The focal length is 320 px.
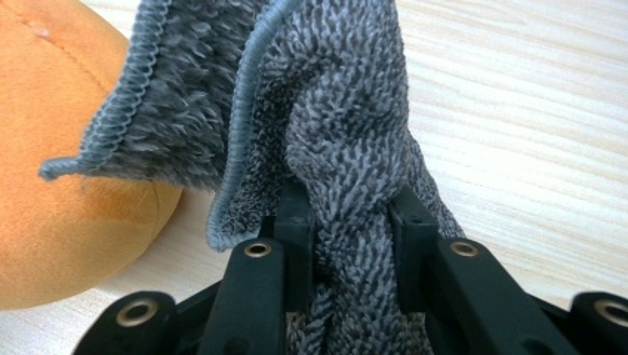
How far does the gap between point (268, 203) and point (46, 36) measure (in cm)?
9.6

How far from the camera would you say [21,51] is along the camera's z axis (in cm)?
10.7

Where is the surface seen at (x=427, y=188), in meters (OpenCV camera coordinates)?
(0.038, 0.004, 0.109)

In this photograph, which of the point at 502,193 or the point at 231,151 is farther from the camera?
the point at 502,193

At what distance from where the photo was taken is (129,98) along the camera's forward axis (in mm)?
80

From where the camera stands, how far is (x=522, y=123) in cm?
18.6

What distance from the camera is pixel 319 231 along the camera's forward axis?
0.08 m

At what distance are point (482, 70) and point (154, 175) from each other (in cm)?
19.7

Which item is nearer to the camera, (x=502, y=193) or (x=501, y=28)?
(x=502, y=193)

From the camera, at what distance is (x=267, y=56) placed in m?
0.07

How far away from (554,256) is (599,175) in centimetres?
5.7

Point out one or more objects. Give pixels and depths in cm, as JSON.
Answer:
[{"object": "grey cloth", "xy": [333, 133], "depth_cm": 7.5}]

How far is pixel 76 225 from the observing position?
0.362ft

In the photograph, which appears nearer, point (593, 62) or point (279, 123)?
point (279, 123)

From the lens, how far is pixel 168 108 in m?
0.08

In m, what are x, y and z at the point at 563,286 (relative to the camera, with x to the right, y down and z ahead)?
(0.120, 0.053, 0.154)

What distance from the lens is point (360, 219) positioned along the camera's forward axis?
0.251 feet

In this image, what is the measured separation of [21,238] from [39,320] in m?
0.07
